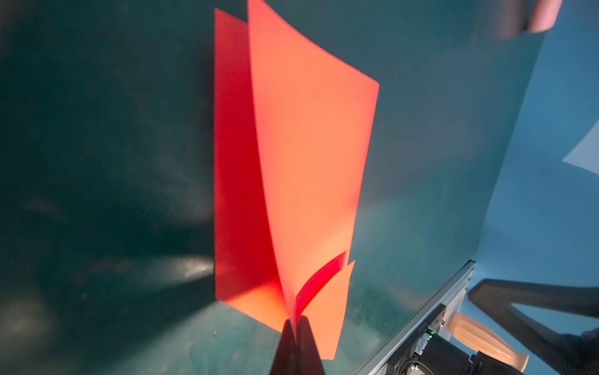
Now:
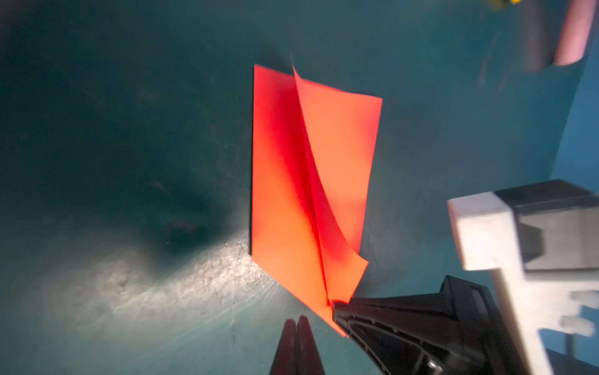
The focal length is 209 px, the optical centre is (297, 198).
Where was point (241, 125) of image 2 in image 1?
[192, 96]
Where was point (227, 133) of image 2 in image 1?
[168, 110]
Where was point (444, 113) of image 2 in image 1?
[435, 84]
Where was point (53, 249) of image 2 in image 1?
out of view
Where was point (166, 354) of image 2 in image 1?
out of view
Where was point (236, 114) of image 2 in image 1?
[182, 79]
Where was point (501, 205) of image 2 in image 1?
moved
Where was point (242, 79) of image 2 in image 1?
[185, 16]
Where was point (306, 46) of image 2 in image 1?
out of view
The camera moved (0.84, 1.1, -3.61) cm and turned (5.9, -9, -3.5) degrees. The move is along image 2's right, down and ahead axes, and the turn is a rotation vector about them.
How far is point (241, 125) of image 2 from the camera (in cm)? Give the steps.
Match in image 1: (192, 96)
Lens distortion: small, but non-square pixels can throw off triangulation
Depth by eye ≈ 11.8 cm
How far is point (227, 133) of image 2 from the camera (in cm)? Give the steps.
Match in image 1: (168, 110)
Lens distortion: small, but non-square pixels can throw off triangulation
Depth by eye ≈ 11.5 cm
